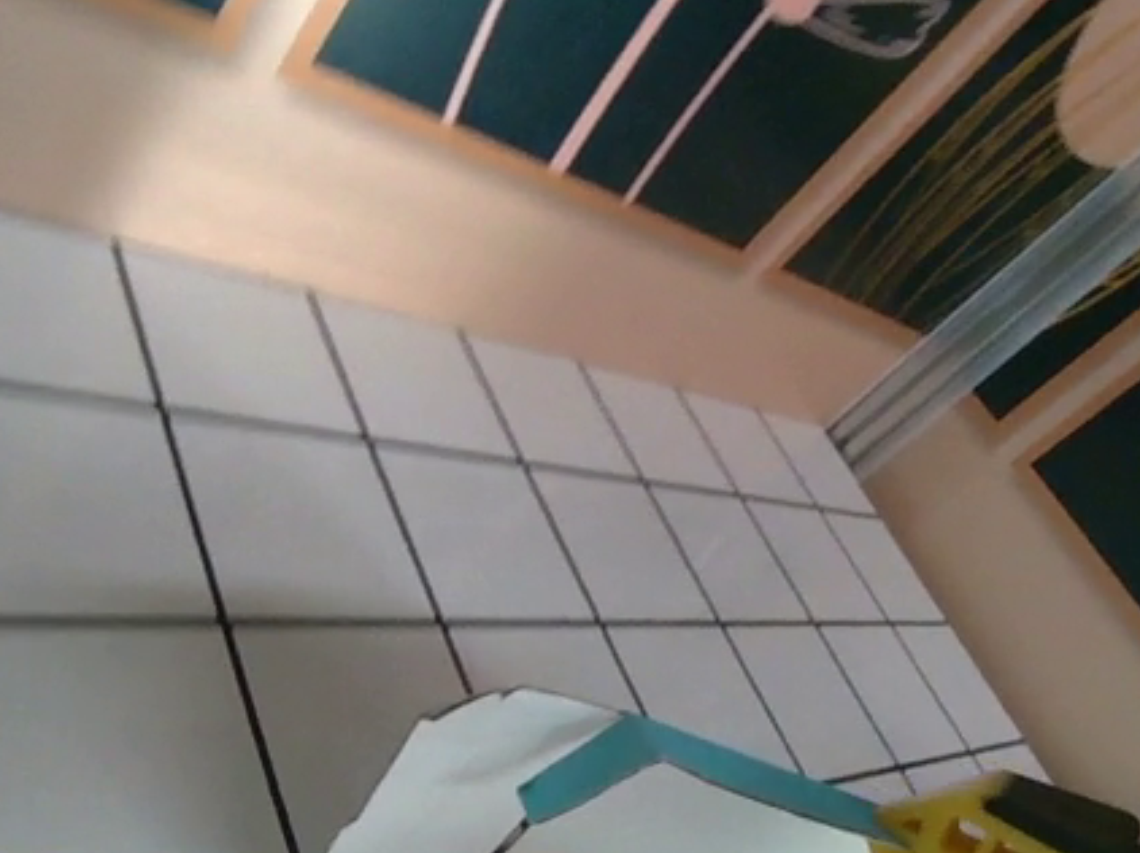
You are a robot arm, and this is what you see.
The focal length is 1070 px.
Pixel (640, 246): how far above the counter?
90 mm
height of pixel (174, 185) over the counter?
36 mm
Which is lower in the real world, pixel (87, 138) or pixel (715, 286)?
pixel (87, 138)
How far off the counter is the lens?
294 mm
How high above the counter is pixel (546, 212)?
87 mm
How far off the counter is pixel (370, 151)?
83 mm
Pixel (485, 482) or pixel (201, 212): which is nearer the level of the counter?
pixel (485, 482)
